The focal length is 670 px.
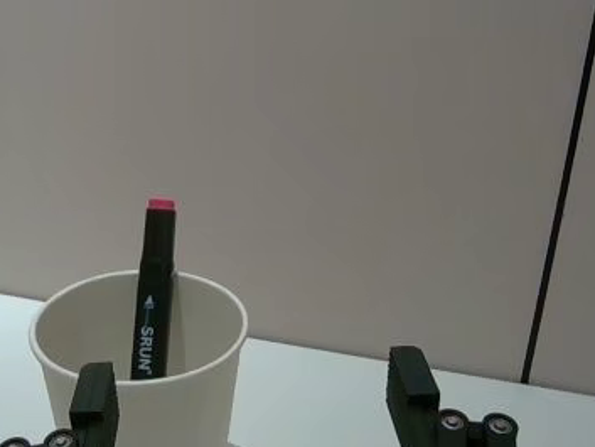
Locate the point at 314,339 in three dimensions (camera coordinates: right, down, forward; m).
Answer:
(0.011, 0.078, 0.457)

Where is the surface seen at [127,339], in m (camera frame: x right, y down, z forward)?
(-0.079, 0.054, 0.305)

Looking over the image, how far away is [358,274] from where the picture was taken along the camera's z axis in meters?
0.43

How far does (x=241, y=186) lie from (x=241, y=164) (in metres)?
0.01

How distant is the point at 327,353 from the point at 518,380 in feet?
0.39

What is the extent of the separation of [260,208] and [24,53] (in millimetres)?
184

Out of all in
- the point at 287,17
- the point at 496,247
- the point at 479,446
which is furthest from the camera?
the point at 496,247

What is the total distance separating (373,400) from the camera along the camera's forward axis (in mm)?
413

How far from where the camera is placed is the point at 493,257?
1.338 ft

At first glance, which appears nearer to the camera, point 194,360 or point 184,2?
point 194,360

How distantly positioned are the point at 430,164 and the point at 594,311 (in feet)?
0.43

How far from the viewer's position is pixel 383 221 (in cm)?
41.2

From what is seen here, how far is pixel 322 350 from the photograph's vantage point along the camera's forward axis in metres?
0.46

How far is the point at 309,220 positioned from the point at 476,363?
141mm

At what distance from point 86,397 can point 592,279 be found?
0.33m

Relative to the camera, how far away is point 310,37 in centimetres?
37.4

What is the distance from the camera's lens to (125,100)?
41.2 centimetres

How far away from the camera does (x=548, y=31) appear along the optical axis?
349 mm

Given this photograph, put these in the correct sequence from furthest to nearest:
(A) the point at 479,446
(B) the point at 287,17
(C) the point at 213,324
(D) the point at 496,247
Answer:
(D) the point at 496,247 > (B) the point at 287,17 > (C) the point at 213,324 > (A) the point at 479,446

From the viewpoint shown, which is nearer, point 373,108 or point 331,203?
point 373,108

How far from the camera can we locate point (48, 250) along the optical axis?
0.47 m

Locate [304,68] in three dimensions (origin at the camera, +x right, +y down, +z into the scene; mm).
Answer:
(4, -90, 382)

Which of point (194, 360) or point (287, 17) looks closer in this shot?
point (194, 360)
